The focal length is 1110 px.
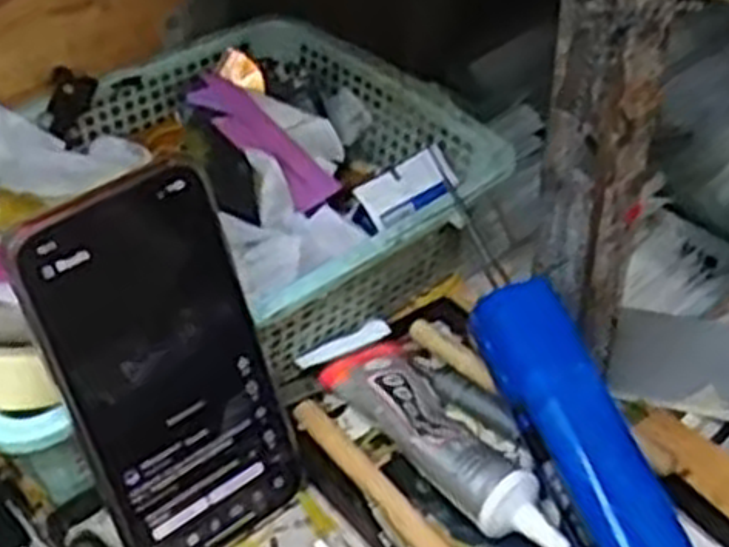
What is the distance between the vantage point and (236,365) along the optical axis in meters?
0.42

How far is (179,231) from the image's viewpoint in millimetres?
393

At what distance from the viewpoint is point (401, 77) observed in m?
0.55

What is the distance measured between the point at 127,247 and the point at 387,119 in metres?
0.21

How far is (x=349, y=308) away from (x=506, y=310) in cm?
8.0

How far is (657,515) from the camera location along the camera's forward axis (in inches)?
16.02

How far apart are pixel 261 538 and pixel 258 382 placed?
64 millimetres

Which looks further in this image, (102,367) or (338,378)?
(338,378)

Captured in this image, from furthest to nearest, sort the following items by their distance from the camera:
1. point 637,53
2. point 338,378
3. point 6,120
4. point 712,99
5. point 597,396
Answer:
point 712,99, point 6,120, point 338,378, point 597,396, point 637,53

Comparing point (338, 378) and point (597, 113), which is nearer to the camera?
point (597, 113)

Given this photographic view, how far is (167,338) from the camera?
39.8 cm

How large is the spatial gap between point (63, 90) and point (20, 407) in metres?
0.19

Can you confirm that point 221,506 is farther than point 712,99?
No

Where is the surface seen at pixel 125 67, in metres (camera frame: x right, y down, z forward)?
(-0.121, -0.105, 0.565)

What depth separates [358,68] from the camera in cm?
57.2

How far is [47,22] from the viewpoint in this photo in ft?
1.74

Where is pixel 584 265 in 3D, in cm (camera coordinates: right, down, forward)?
(8.7, -0.3, 43.7)

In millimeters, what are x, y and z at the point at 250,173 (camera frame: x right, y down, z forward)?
(-55, -48, 536)

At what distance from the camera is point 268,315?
0.44 meters

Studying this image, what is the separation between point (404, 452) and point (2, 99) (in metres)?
0.26

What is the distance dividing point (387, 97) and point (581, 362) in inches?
7.61

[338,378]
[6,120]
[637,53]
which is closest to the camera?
[637,53]

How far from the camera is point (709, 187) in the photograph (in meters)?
0.74
